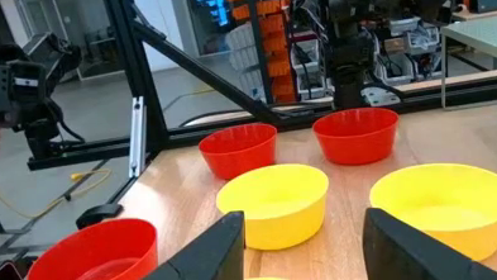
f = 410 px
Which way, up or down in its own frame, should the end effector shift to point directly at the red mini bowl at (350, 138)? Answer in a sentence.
In the end effector's frame, pointing straight at the red mini bowl at (350, 138) requires the gripper to move down.
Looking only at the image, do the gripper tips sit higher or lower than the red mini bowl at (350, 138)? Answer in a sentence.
In the image, the gripper tips appear lower than the red mini bowl at (350, 138).
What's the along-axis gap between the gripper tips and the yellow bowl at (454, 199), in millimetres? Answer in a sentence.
In the gripper's forward direction, the gap from the tips to the yellow bowl at (454, 199) measures 268 millimetres.
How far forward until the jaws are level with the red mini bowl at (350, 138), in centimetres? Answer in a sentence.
The forward distance from the fingertips along the tool axis to the red mini bowl at (350, 138) is 40.5 centimetres.
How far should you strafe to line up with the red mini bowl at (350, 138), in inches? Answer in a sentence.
Laterally, the red mini bowl at (350, 138) lies away from the gripper tips by 4.1 inches to the right.
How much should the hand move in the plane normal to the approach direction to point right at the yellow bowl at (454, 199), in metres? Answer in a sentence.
The alignment correction needed for the yellow bowl at (454, 199) in the gripper's frame is 0.181 metres to the right and 0.127 metres down.
